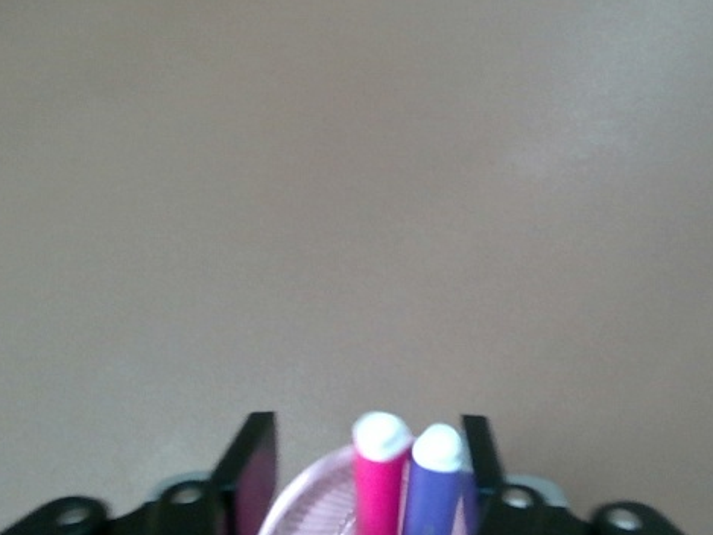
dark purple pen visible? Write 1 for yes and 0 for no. 1
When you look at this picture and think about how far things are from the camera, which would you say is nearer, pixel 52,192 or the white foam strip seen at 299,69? The camera can't see the white foam strip from here.
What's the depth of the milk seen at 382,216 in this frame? No milk in view, so I can't say.
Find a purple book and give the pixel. I don't see any purple book in this image.
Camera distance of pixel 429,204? Maybe 0.328 meters.
